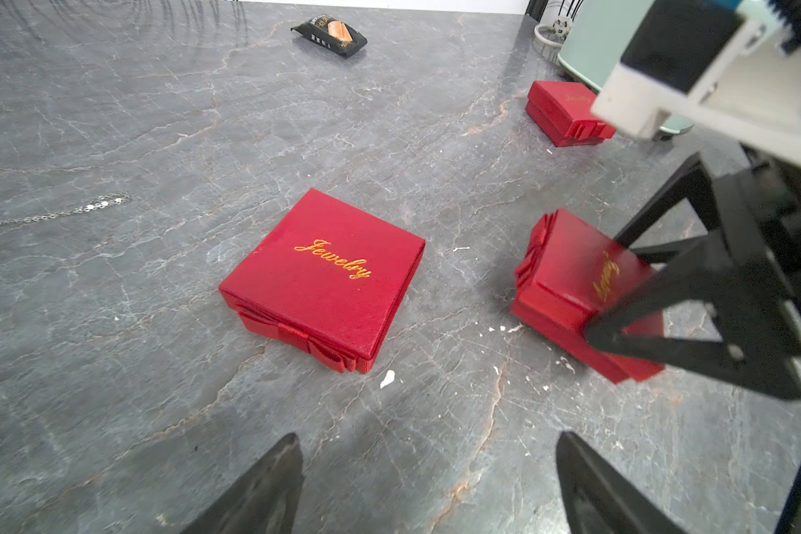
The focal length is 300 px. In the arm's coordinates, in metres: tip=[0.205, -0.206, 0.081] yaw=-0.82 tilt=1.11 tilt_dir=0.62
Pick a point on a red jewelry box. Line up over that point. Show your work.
Red jewelry box: pixel (315, 292)
Where the gripper would land: (391, 467)
Error right in the image: about -0.051 m
Error up in the image: about 0.072 m
Image right, in the arm's axes = (cos(yaw), sin(yaw)) = (cos(-0.82), sin(-0.82)) = (0.682, -0.731)
Image up, in the arm's axes = (-sin(yaw), cos(yaw)) = (0.731, 0.682)
Move = error right * image right + error up * image up = -0.051 * (0.682, -0.731) + 0.072 * (0.731, 0.682) = (0.018, 0.086) m
New position = tip + move = (0.205, -0.206) + (0.018, 0.086) = (0.223, -0.120) m
Distance to move = sqrt(0.018^2 + 0.086^2) = 0.088 m
Already lined up (within 0.02 m)? 0.088 >= 0.02, so no
